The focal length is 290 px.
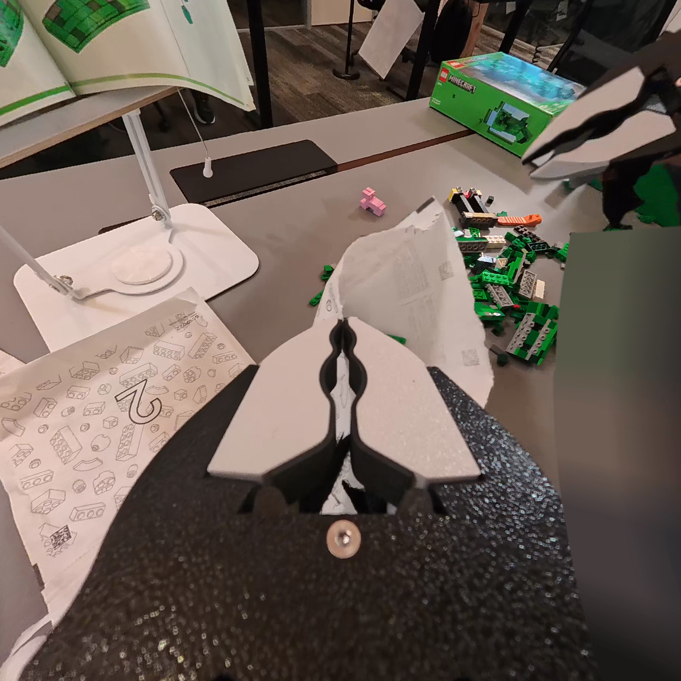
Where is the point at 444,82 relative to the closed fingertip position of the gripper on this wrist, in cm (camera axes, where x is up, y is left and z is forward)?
(54.0, -22.1, 46.4)

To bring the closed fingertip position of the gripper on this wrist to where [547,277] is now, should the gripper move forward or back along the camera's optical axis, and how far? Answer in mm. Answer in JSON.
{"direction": "forward", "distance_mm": 257}

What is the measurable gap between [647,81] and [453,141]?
40.1 centimetres

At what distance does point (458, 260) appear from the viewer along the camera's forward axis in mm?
151

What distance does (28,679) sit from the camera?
0.127 ft

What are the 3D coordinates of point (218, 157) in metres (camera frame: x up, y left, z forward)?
(0.303, 0.202, 0.474)

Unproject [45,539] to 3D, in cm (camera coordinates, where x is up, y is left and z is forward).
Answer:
(-14.1, 20.9, 20.3)

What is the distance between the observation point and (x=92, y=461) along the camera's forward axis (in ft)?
0.76

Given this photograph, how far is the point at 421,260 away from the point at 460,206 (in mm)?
377

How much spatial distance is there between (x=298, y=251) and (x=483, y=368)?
0.30 meters

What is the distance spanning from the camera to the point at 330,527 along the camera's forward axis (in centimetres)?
5.1

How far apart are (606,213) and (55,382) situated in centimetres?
54.2

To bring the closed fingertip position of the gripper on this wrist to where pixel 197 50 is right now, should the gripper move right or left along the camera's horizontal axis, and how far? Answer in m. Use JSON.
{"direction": "left", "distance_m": 0.112}

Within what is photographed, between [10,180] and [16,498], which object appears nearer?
[16,498]

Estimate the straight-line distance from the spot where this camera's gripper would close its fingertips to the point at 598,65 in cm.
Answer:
253.3

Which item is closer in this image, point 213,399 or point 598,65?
point 213,399

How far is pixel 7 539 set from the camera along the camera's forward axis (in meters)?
0.20

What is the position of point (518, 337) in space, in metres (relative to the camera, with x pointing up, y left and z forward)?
(0.003, -0.196, 0.316)

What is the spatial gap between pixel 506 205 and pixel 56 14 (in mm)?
548

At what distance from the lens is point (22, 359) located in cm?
27.1

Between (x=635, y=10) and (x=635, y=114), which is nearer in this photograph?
(x=635, y=114)

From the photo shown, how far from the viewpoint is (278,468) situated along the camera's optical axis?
0.06 meters

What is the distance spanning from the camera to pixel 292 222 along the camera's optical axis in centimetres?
40.9

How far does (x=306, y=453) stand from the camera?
6.8 centimetres

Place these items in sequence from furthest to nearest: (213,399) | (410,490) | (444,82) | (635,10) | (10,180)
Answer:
(635,10) > (444,82) > (10,180) > (213,399) > (410,490)

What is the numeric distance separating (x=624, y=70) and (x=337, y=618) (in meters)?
0.41

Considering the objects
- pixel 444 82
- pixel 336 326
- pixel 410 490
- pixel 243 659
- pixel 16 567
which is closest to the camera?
pixel 243 659
